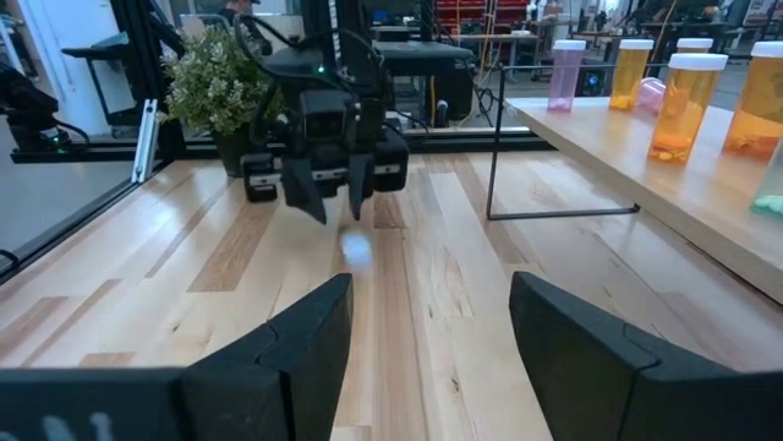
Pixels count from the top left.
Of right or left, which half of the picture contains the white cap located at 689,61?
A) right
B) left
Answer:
A
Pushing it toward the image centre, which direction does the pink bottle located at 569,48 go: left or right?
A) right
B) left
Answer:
B
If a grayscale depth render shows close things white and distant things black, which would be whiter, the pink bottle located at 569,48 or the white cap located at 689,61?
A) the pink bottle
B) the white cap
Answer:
B
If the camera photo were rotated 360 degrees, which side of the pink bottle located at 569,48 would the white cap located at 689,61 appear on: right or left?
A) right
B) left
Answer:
A
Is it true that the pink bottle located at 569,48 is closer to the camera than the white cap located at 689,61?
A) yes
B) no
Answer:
B
